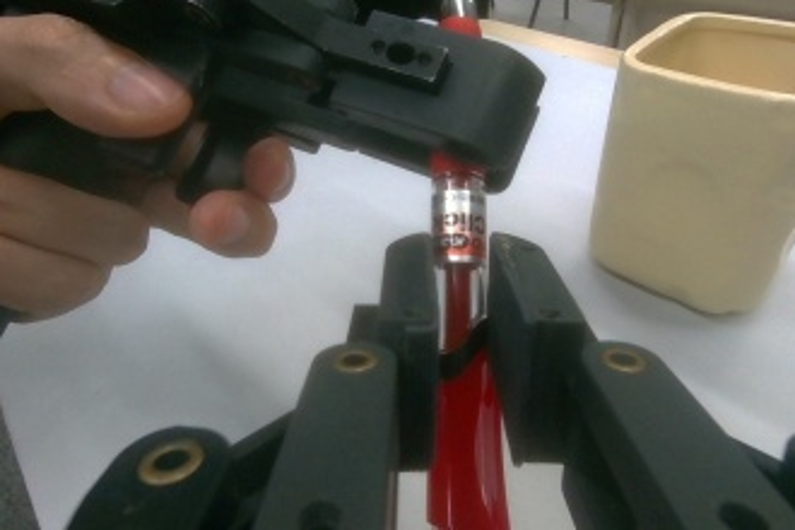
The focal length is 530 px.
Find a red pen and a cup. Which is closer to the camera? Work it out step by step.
Red pen: pixel (466, 475), depth ~ 8.6 cm
Cup: pixel (738, 92), depth ~ 18.3 cm
Comparison: 8.6 < 18.3
Closer: red pen
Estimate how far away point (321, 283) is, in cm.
28.3
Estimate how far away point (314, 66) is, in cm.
11.1
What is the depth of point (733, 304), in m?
0.23
